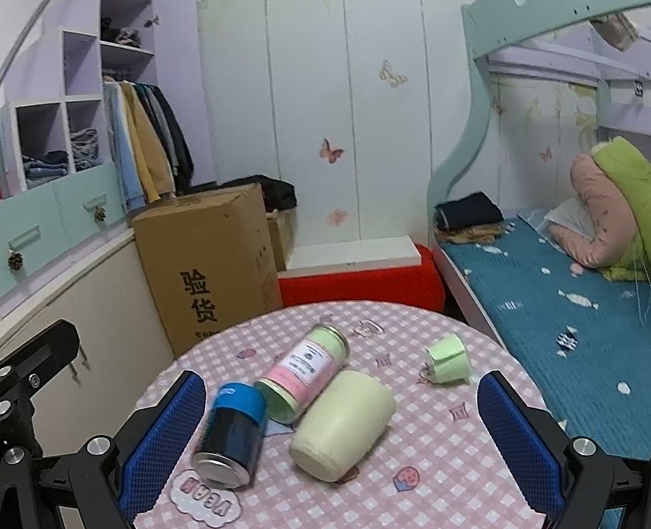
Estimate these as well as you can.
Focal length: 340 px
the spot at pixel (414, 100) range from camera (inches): 62
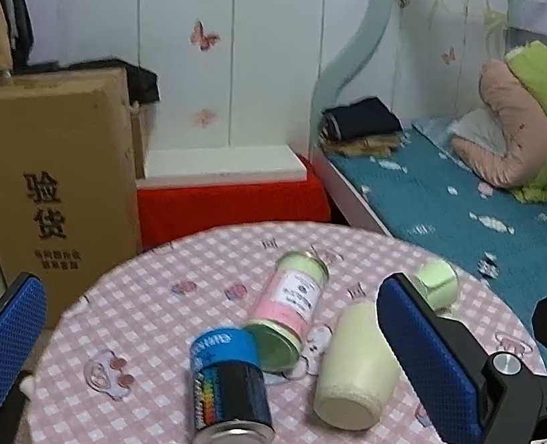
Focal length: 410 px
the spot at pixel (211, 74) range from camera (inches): 66
